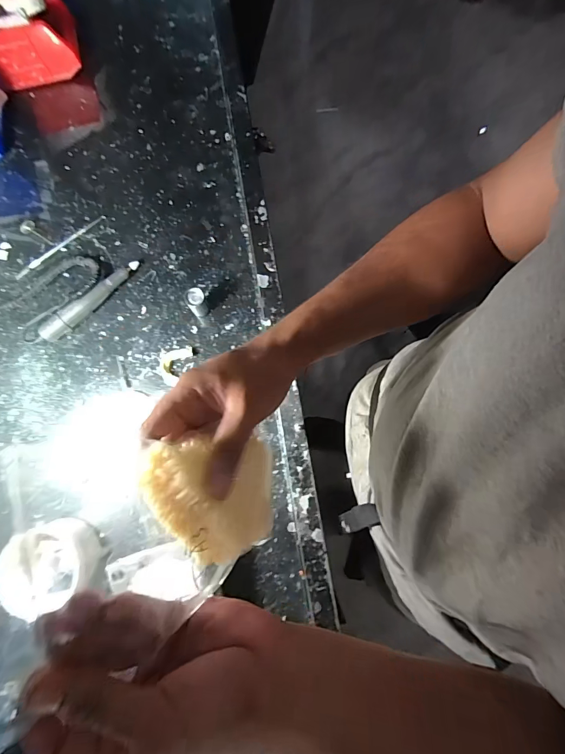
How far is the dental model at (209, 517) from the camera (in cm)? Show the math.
Edges: (141, 495), (272, 495)
Actual size ≈ 9.3 cm
Size in the image = 272 - 141 = 131 px
Focal length ≈ 370 px
Depth = focal length · actual size / size in the image = 370 · 9.3 / 131 = 26.3 cm
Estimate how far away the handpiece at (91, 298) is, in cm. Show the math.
Edges: (42, 340), (138, 261)
Actual size ≈ 18.1 cm
Size in the image = √((138 - 42)² + (340 - 261)²) = 124 px
Depth = focal length · actual size / size in the image = 370 · 18.1 / 124 = 54.0 cm
